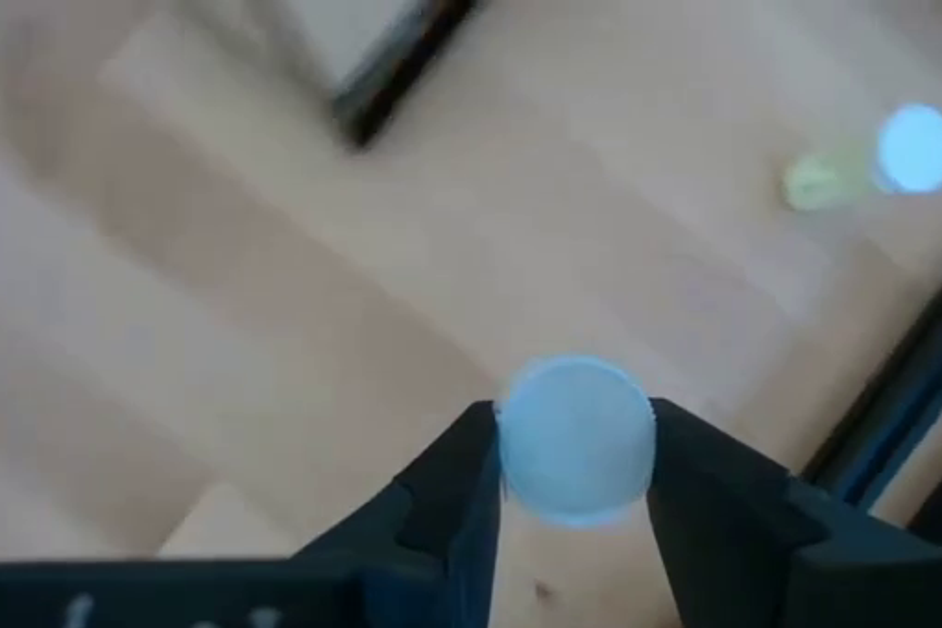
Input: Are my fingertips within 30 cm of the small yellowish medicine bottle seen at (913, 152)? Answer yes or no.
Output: Yes.
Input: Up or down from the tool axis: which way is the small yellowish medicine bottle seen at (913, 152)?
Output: Up.
